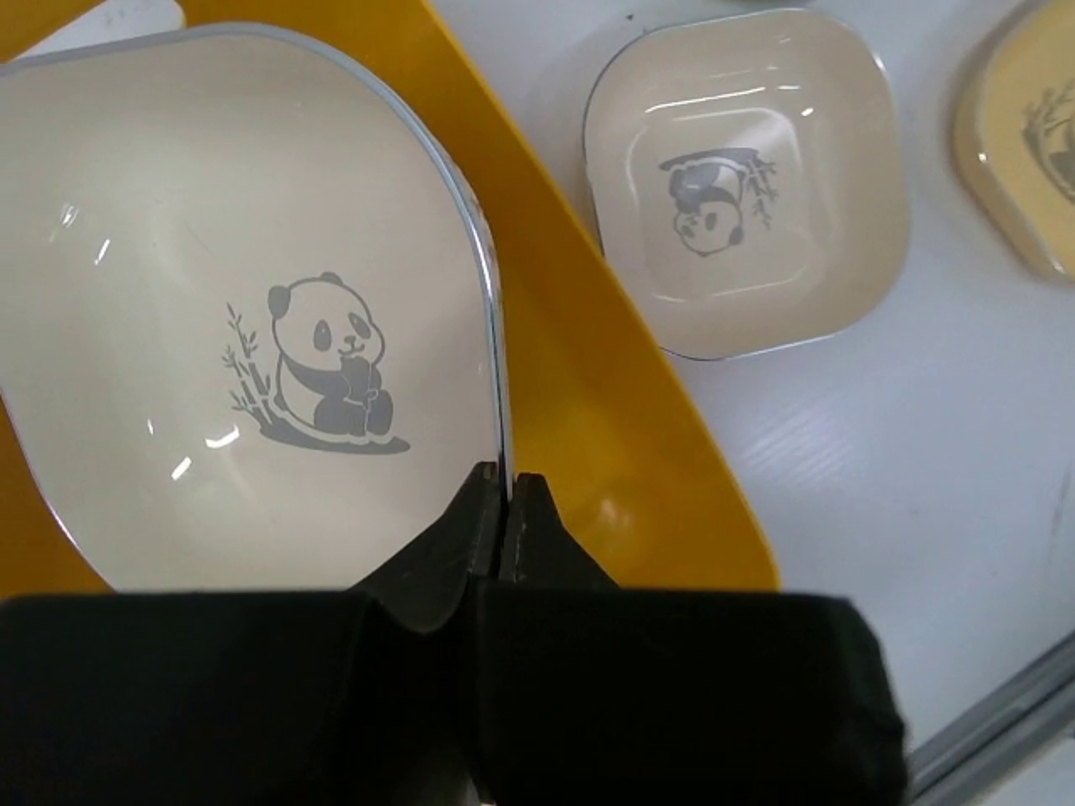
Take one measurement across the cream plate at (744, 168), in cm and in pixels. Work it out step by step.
Physical size ≈ 15.0 cm
Edge pixels: (597, 209), (900, 157)
Size in pixels = √((900 − 597)² + (209 − 157)²) = 307 px
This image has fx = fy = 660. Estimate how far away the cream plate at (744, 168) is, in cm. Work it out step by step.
Depth = focal length × physical size ÷ size in pixels = 660 × 15.0 ÷ 307 = 32.2 cm
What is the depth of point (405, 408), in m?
0.167
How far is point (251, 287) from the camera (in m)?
0.170
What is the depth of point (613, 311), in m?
0.214
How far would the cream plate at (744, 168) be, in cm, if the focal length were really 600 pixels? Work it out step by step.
Depth = focal length × physical size ÷ size in pixels = 600 × 15.0 ÷ 307 = 29.3 cm
